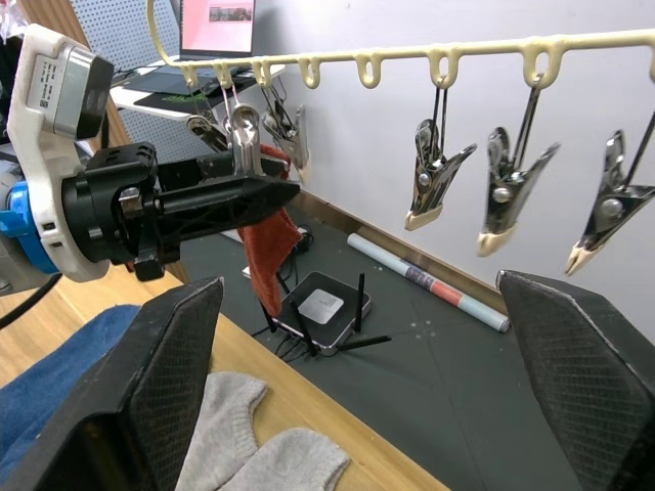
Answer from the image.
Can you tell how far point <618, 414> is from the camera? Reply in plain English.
Somewhere near 2.5 in.

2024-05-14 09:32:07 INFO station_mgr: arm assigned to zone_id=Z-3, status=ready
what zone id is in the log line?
zone id is Z-3

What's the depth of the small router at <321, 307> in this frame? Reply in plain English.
The small router at <321, 307> sits about 44.8 in away.

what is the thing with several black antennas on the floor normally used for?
It's normally used to provide a wireless network connection to nearby devices.

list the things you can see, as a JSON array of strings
["robot arm with gripper", "black gripper fingers", "cream hanging rack", "metal clips", "reddish-orange cloth", "grey fabric item", "blue fabric item", "wooden table", "router with antennas", "long striped tube", "laptop"]

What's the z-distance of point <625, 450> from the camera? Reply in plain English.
Looks like 2.4 in.

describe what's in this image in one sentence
A wrist or gripper camera view of a second robot arm's gripper at a cream-coloured hanging rack with metal clips, with clothing on a wooden table below and a router and a laptop in the background.

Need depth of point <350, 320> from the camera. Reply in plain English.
The depth is 43.3 in.

